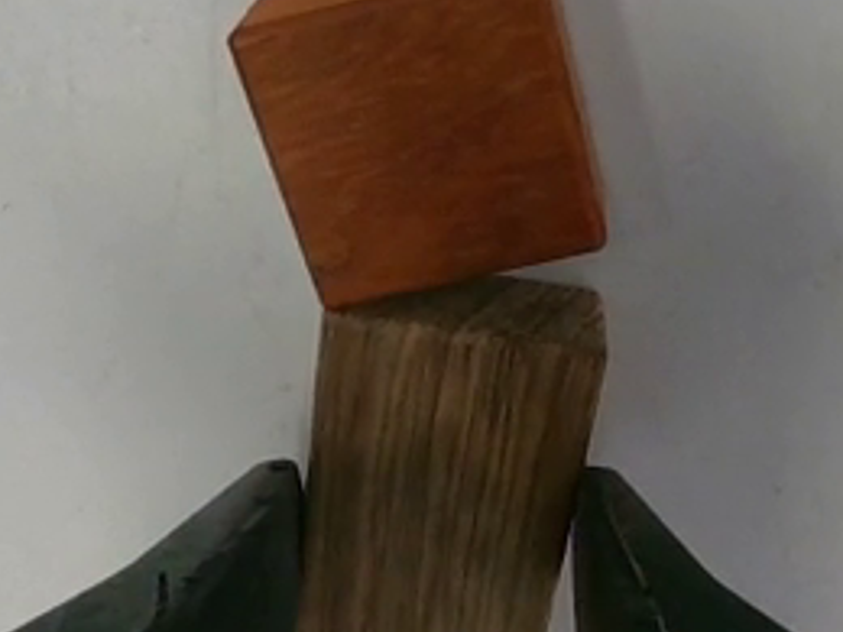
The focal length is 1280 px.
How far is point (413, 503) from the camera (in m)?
0.140
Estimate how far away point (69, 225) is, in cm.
14.1
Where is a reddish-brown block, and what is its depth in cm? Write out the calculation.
Pixel: (406, 82)
Opposite edges: (269, 160), (574, 84)
Span in the image = √((574 − 269)² + (160 − 84)²) = 314 px
Real span ≈ 3.0 cm
Depth = focal length × real span ÷ span in the image = 1280 × 3.0 ÷ 314 = 12.2 cm
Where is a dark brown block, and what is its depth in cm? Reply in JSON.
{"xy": [458, 393], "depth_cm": 13.3}
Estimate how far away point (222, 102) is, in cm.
13.3
